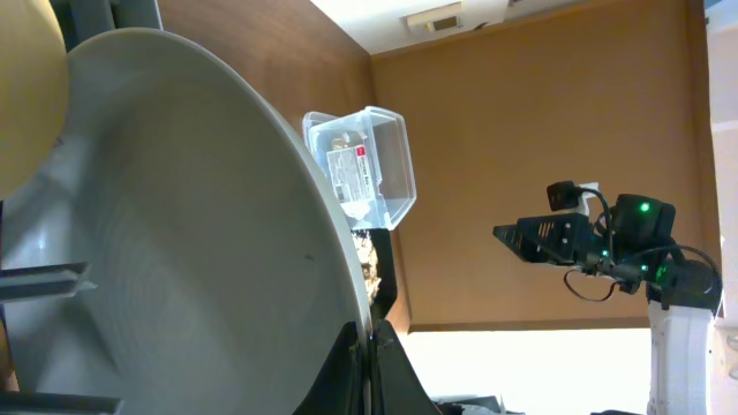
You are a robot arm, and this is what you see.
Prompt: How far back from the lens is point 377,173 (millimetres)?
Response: About 534 mm.

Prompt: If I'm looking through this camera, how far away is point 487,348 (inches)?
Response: About 52.4 in.

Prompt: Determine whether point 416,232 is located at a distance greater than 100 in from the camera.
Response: No.

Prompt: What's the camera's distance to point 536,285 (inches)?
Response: About 40.7 in.

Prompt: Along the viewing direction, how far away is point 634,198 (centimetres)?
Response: About 53.3 cm.

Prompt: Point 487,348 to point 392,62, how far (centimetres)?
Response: About 101.7 cm.

